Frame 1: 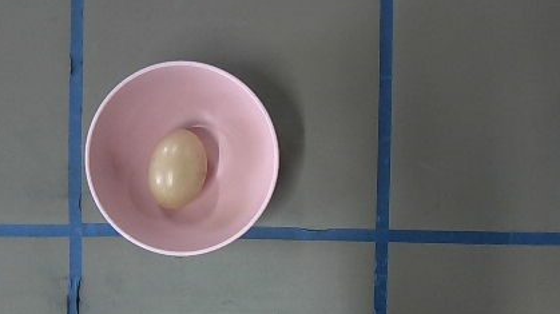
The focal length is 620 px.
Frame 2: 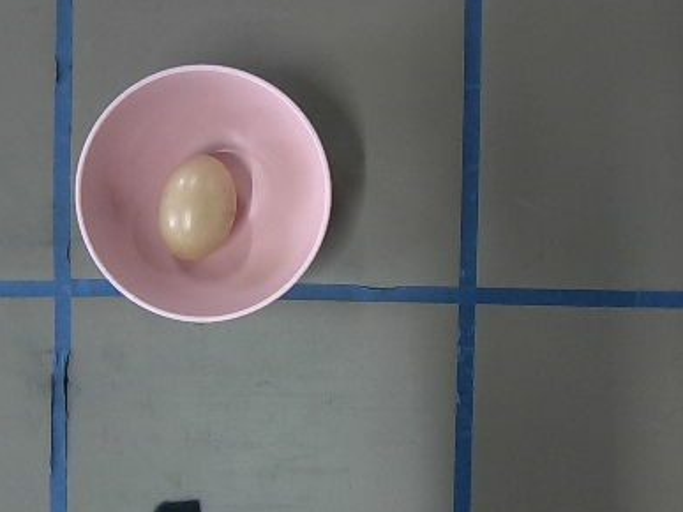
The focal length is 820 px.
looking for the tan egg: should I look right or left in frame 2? left
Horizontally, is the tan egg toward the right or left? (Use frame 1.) left
